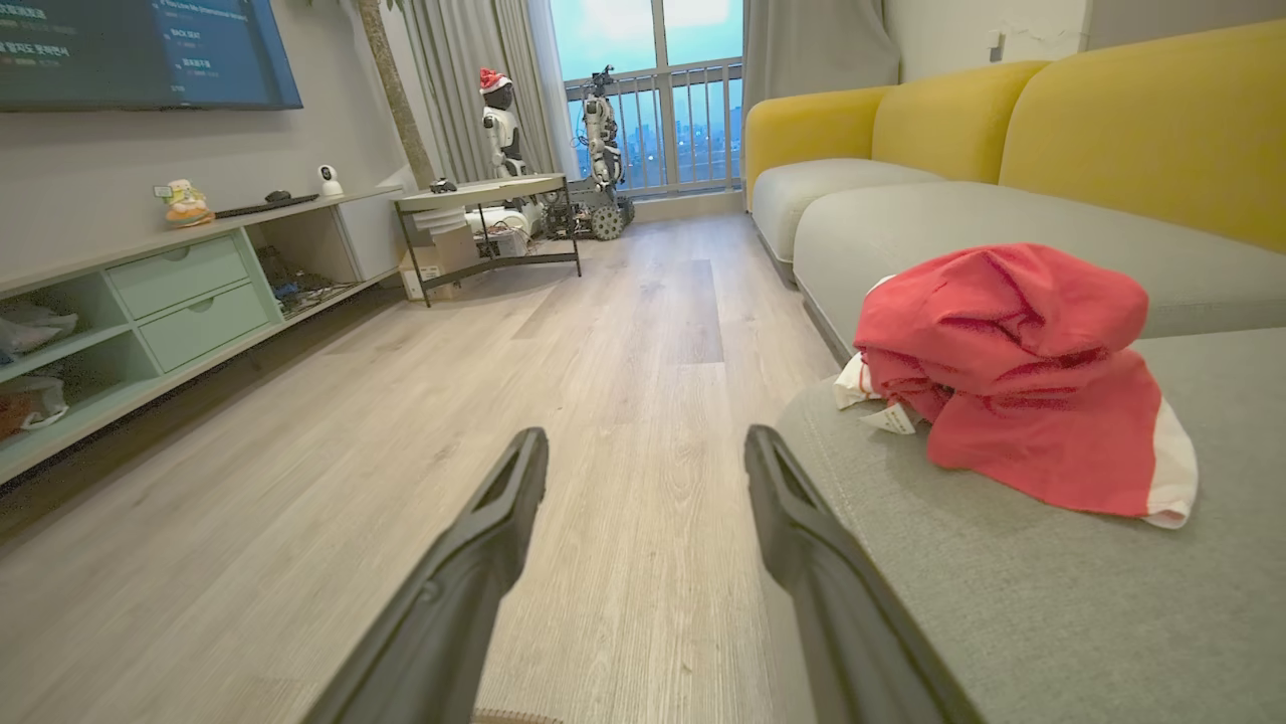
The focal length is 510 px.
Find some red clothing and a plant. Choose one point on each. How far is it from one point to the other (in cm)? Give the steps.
Red clothing: at (998, 330), depth ~ 32.7 cm
Plant: at (382, 58), depth ~ 253.8 cm
Offset in the image plane ~ 218.8 cm
Depth offset = 253.8 - 32.7 = 221.1 cm
Total distance = sqrt(offset in the image plane**2 + depth offset**2) = sqrt(218.8**2 + 221.1**2) = 311.1 cm
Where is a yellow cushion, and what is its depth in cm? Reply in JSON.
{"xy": [1149, 119], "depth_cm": 95.9}
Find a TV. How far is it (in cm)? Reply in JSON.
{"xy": [118, 53], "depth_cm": 145.6}
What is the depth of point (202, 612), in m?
0.794
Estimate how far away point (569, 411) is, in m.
1.240
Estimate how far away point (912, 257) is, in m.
0.861
